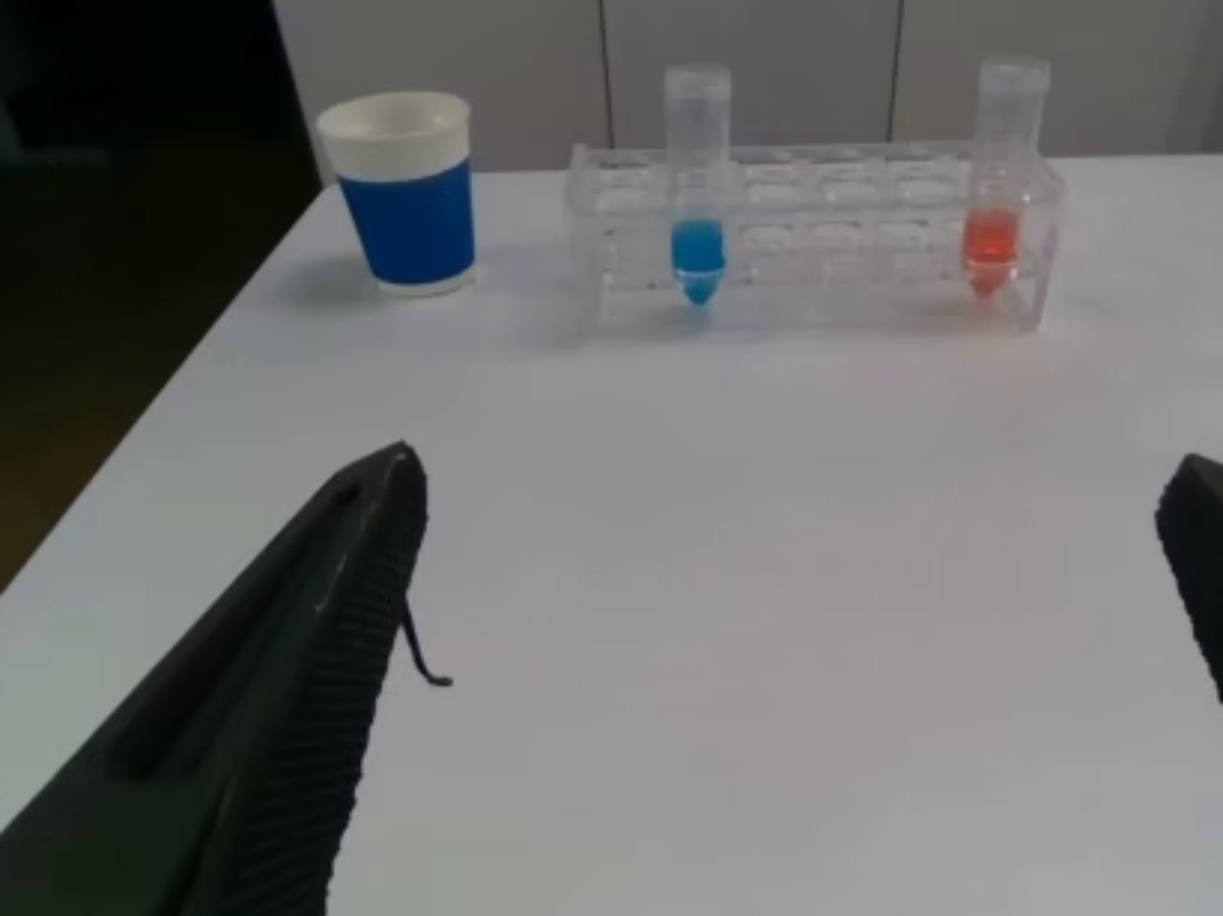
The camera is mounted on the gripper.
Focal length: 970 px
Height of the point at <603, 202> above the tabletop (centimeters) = 5.7
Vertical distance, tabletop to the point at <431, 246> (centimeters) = 2.8
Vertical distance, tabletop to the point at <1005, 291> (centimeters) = 1.5
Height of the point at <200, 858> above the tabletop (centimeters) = 18.7
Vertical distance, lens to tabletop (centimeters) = 24.7
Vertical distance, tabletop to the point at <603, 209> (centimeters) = 5.7
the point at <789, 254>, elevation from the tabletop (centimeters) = 3.8
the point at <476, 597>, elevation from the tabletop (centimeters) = 0.0
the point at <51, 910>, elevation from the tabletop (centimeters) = 19.0
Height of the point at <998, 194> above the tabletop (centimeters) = 6.3
